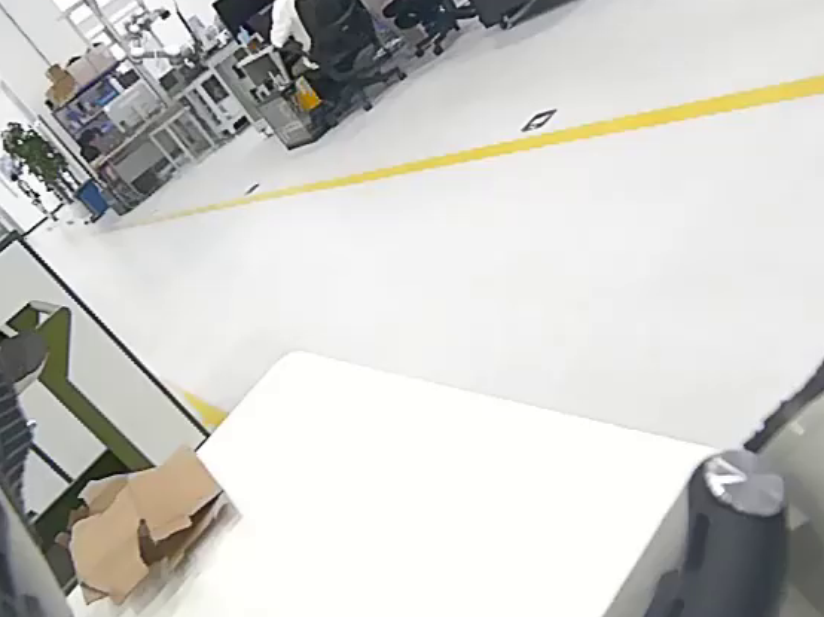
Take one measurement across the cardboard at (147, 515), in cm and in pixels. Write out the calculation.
True size ≈ 14.7 cm
Edges: (75, 562), (211, 475)
Apparent size = √((211 − 75)² + (562 − 475)²) = 161 px
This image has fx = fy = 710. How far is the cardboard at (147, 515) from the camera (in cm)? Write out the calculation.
Distance from the camera = focal length × true size ÷ apparent size = 710 × 14.7 ÷ 161 = 64.8 cm
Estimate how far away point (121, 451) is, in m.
0.99
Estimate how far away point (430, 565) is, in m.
0.45
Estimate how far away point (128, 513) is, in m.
0.66
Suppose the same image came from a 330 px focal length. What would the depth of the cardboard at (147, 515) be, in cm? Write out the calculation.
Distance from the camera = focal length × true size ÷ apparent size = 330 × 14.7 ÷ 161 = 30.1 cm
